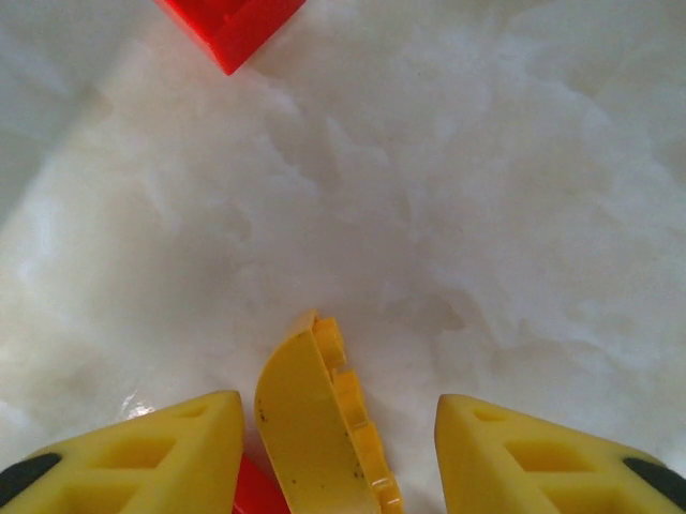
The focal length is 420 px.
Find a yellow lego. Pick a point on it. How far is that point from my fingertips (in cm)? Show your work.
Where the fingertips would meet: at (339, 414), depth ≈ 9.4 cm
Yellow lego: at (317, 433), depth ≈ 9.3 cm
Ahead = object depth - fingertip depth = 9.3 - 9.4 = -0.1 cm
Right of the fingertips ≈ -0.5 cm
Down from the fingertips ≈ 0.4 cm
Total distance = √(ahead² + right² + down²) = √((-0.1)² + (-0.5)² + 0.4²) = 0.6 cm
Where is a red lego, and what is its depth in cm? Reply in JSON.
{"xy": [229, 27], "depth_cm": 10.2}
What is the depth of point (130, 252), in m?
0.124
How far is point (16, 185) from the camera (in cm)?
12.4
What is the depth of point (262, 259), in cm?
12.5
